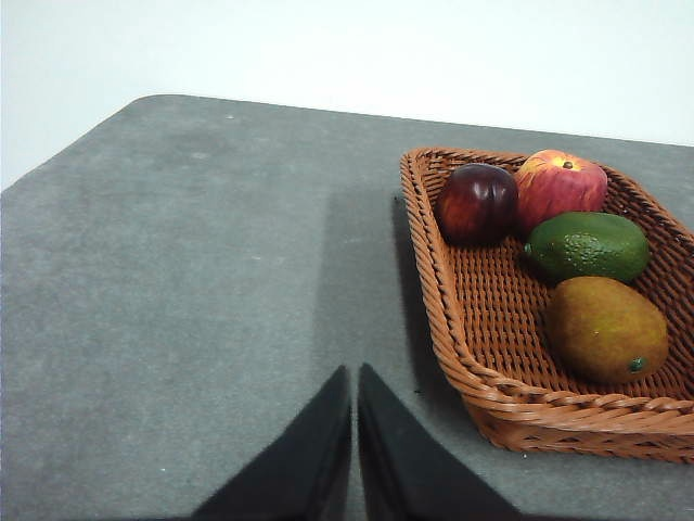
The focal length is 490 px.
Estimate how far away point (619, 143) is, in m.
0.71
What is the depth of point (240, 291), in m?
0.33
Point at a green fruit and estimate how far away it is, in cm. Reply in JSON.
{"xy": [577, 243], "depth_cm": 32.9}
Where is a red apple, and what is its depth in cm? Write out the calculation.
Position in the image: (557, 181)
Opposite edges: (519, 197), (601, 170)
Span in pixels = √((601 − 519)² + (197 − 170)²) = 86 px
Actual span ≈ 6.4 cm
Distance from the camera = focal length × actual span / span in pixels = 490 × 6.4 / 86 = 36.5 cm
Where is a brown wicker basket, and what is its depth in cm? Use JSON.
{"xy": [526, 402], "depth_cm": 19.8}
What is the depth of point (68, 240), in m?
0.36
